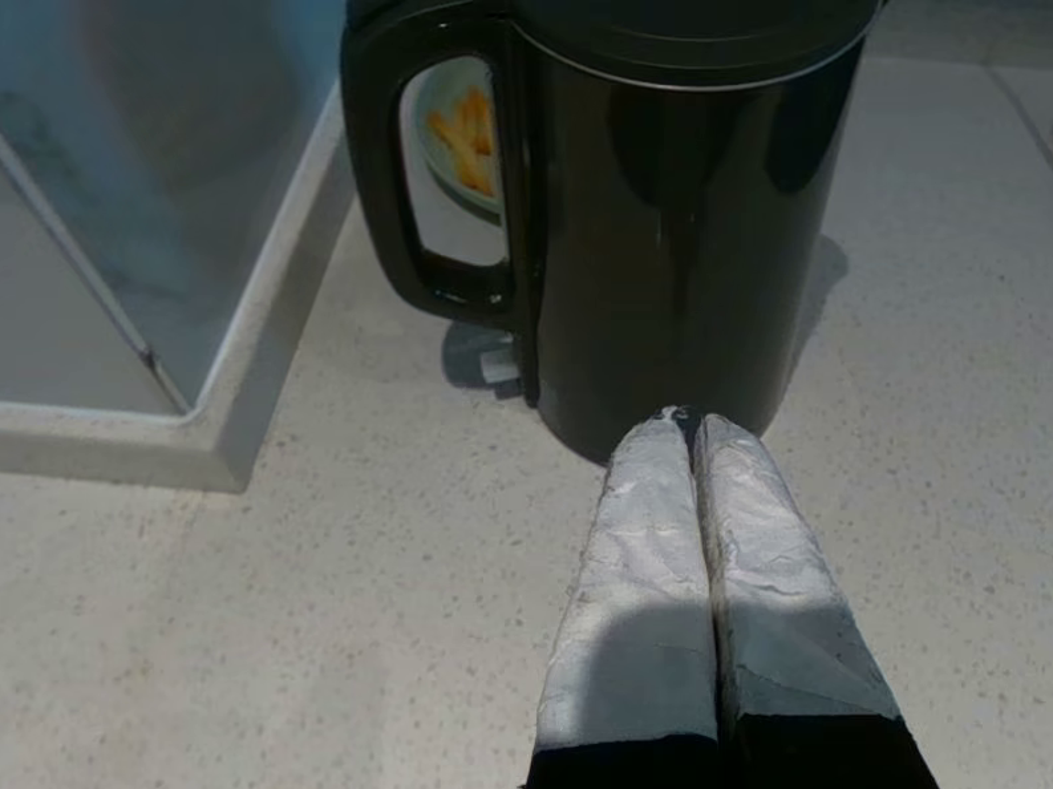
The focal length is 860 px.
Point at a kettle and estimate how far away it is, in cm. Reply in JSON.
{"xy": [667, 97], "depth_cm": 25.6}
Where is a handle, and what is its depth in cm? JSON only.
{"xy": [454, 287], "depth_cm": 38.2}
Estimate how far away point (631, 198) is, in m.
0.290
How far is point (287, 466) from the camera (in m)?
0.446
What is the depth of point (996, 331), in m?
0.500
